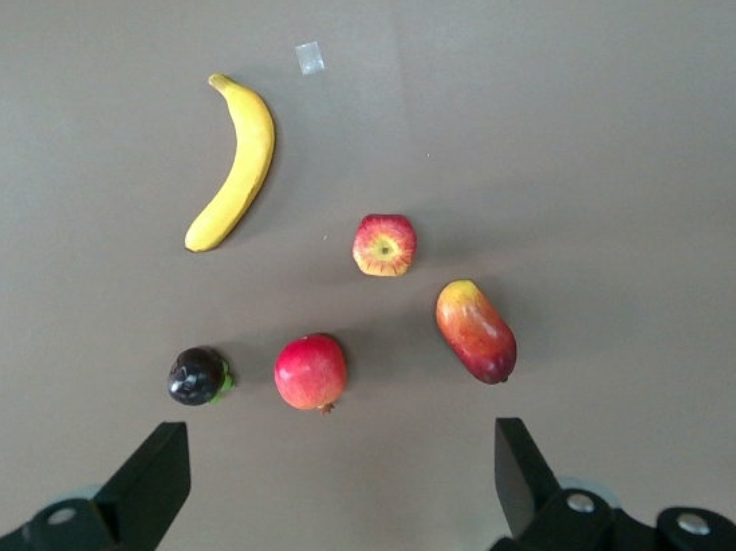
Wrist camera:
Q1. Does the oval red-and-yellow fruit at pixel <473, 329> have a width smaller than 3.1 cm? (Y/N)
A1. N

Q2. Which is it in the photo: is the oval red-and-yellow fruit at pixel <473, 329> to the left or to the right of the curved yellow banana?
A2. right

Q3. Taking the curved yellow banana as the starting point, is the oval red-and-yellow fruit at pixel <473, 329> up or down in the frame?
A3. down

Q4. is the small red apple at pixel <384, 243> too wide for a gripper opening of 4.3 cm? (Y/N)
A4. Y

